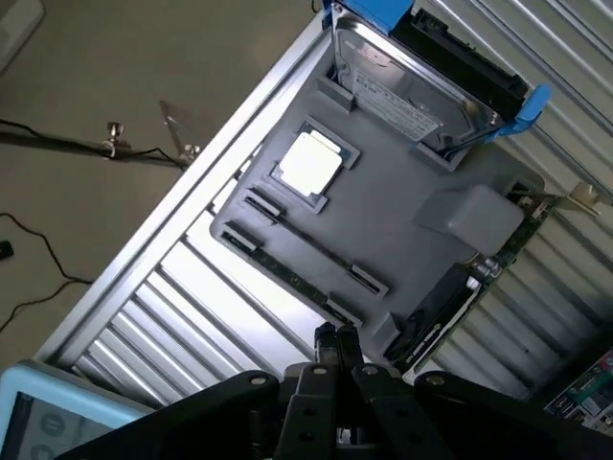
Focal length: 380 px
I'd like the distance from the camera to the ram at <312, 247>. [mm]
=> Its depth is about 317 mm.
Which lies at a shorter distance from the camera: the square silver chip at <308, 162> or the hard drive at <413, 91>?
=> The hard drive.
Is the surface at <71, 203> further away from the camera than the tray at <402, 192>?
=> yes
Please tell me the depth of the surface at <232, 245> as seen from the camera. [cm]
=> 31.2 cm from the camera.
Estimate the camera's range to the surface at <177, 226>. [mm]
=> 353 mm from the camera.
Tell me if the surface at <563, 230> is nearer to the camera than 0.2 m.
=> no
